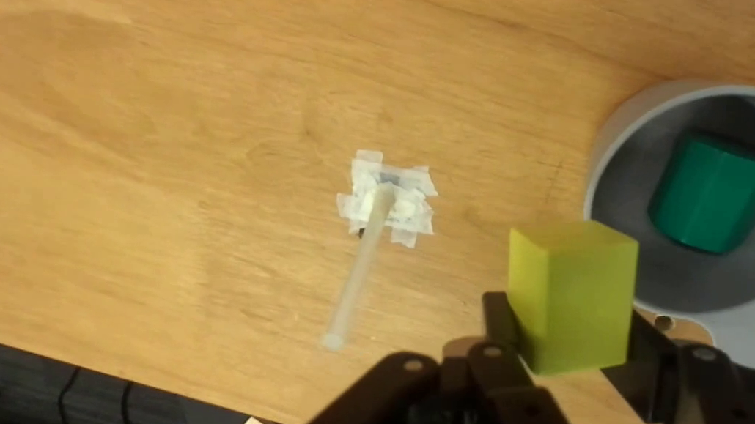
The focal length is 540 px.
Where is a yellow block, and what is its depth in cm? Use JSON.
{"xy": [586, 300], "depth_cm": 13.2}
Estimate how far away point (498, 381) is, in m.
0.11
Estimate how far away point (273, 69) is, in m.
0.24
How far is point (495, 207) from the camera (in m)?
0.26
